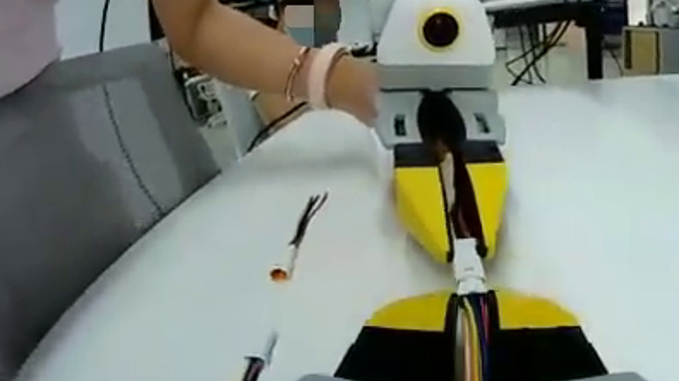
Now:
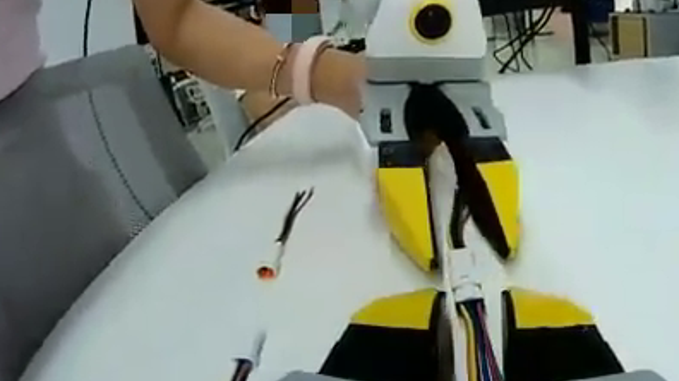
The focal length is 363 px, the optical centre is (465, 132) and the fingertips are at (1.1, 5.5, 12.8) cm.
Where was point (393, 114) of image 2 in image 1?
[407, 119]
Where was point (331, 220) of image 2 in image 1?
[345, 224]
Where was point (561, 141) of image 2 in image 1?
[569, 152]
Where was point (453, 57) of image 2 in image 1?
[460, 65]
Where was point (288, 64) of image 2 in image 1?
[305, 69]
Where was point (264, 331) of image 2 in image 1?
[276, 332]
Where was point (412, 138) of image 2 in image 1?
[425, 140]
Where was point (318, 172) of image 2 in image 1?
[332, 177]
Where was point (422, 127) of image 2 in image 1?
[435, 131]
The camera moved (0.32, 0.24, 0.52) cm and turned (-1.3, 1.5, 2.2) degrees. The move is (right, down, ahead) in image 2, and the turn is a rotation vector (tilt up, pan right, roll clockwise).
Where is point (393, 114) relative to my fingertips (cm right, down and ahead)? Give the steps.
In image 1: (407, 119)
Lens distortion: small
Corrected for the turn = (407, 119) rotated by (1.3, -1.5, -2.2) degrees = (397, 113)
Shift in x = 397 - 393 = 4 px, too small to triangulate
Estimated depth ≈ 20.9 cm
Right of the camera = (x - centre x) * depth / focal length = (393 - 465) * 20.9 / 363 = -4.1 cm
Down from the camera = (y - centre y) * depth / focal length = (114 - 132) * 20.9 / 363 = -1.0 cm
Offset = (right, down, depth) - fingertips = (-4.1, -1.0, 20.9) - (1.1, 5.5, 12.8) = (-5.2, -6.5, 8.1) cm
Would the fingertips close on that exact spot? no
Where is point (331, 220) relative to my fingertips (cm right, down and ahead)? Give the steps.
In image 1: (345, 224)
Lens distortion: small
Corrected for the turn = (345, 224) rotated by (1.3, -1.5, -2.2) degrees = (339, 221)
Shift in x = 339 - 331 = 8 px, too small to triangulate
Estimated depth ≈ 20.0 cm
Right of the camera ≈ -7.9 cm
Down from the camera ≈ 5.2 cm
Offset = (right, down, depth) - fingertips = (-7.9, 5.2, 20.0) - (1.1, 5.5, 12.8) = (-9.0, -0.3, 7.2) cm
Would the fingertips close on that exact spot? no
